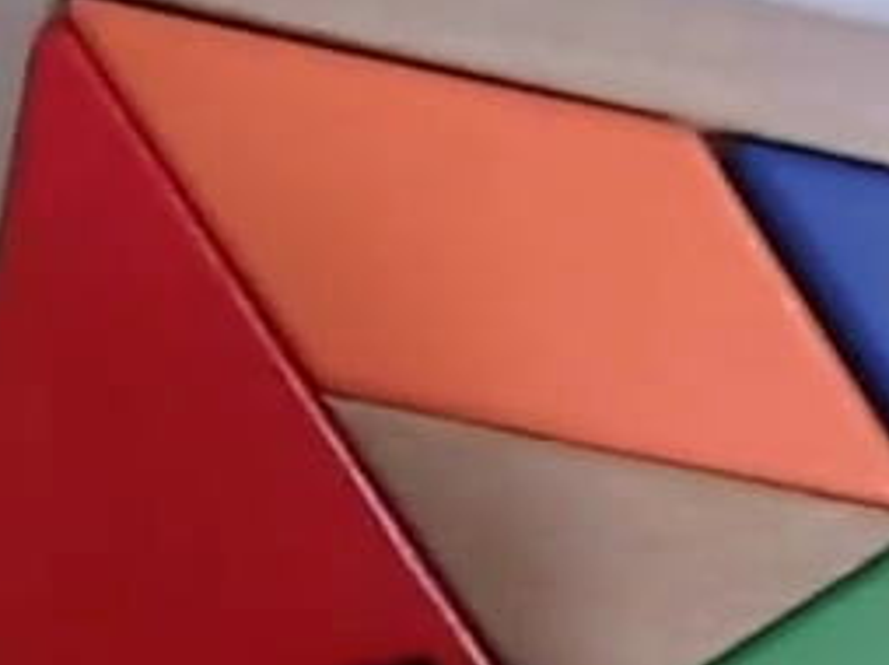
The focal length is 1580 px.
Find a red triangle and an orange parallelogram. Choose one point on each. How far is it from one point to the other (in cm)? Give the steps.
Red triangle: pixel (134, 519), depth ≈ 12.4 cm
Orange parallelogram: pixel (484, 253), depth ≈ 12.1 cm
Offset in the image plane ≈ 3.4 cm
Depth offset = 12.4 − 12.1 = 0.3 cm
Straight-line distance = √(offset in the image plane² + depth offset²) = √(3.4² + 0.3²) = 3.4 cm
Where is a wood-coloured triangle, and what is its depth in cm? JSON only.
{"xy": [610, 547], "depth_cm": 12.4}
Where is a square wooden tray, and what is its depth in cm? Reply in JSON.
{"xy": [677, 26], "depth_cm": 12.0}
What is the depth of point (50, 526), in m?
0.125
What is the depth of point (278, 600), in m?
0.125
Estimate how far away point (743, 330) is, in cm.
12.2
